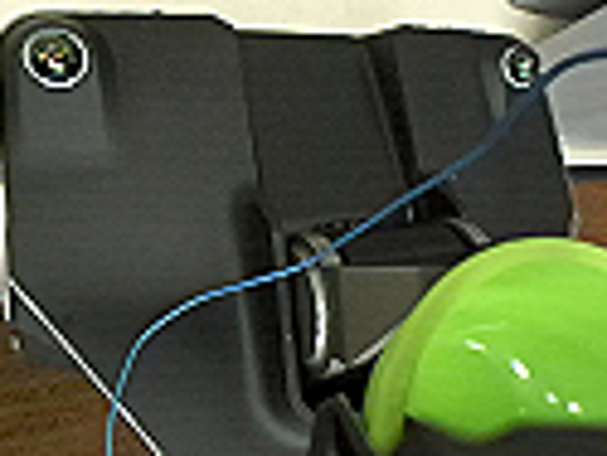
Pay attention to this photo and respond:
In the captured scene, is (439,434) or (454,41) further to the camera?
(454,41)

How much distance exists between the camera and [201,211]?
1.336ft

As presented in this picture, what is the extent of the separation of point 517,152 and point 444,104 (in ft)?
0.387

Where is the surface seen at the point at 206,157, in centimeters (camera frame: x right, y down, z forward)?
(-9.4, -6.8, 42.0)

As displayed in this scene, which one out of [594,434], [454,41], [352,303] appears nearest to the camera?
[594,434]

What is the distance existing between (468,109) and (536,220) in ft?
0.541

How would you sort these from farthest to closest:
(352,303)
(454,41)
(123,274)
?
(454,41) > (123,274) > (352,303)

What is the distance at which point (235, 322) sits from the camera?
39.0 cm

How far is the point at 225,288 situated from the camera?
0.390 m

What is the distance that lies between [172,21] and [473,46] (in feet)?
1.242

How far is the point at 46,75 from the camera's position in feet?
1.247

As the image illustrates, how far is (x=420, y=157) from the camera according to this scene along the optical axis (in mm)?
523

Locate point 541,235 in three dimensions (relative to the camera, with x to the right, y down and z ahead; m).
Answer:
(0.292, 0.009, 0.561)

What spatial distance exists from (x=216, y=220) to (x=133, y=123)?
12.1cm

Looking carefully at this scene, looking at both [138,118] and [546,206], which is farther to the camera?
[546,206]

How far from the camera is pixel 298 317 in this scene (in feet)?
1.205

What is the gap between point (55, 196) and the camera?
374 mm

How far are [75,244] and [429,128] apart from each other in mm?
407

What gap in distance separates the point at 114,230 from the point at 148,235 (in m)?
0.030

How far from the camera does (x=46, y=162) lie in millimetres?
377

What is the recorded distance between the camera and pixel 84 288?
1.198 ft

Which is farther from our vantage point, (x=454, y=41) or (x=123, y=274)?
(x=454, y=41)

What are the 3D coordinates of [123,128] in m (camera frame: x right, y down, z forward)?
(-0.168, -0.093, 0.403)
